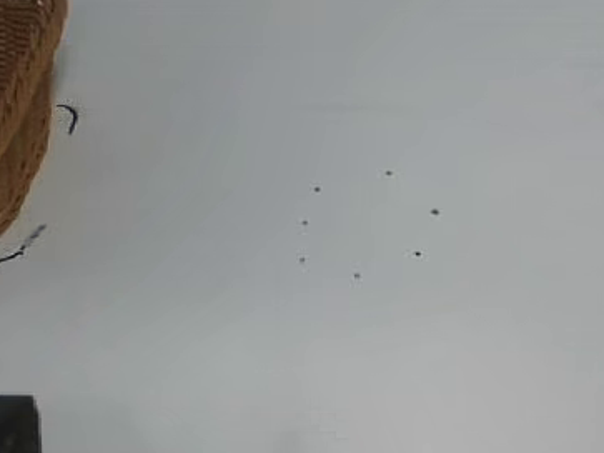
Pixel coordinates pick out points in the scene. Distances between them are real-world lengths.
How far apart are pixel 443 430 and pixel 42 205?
0.934 ft

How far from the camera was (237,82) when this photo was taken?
0.619 meters

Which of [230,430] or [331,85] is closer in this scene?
[230,430]

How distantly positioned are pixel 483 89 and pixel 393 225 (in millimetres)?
154

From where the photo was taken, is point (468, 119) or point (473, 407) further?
point (468, 119)

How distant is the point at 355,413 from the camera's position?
40.6 cm

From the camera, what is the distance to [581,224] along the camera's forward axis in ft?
1.599

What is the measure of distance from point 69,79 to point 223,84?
0.374 feet

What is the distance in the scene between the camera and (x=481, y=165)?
533 millimetres

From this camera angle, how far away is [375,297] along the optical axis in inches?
18.04

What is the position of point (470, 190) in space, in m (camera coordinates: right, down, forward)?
(0.103, -0.022, 0.515)

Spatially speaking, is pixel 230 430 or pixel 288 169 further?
pixel 288 169

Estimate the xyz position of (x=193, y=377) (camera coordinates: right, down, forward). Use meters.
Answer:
(-0.054, 0.075, 0.429)

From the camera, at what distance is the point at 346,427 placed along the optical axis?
0.401 meters

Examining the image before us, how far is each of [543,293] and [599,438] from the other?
0.091 m

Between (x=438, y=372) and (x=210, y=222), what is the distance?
171 millimetres

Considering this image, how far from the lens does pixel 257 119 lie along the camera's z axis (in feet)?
1.920

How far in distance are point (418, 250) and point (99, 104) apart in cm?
26.4

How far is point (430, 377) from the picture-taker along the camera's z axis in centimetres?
41.7

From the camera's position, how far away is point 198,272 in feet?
1.581

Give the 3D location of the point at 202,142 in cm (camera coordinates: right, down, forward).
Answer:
(-6.6, -5.6, 57.1)
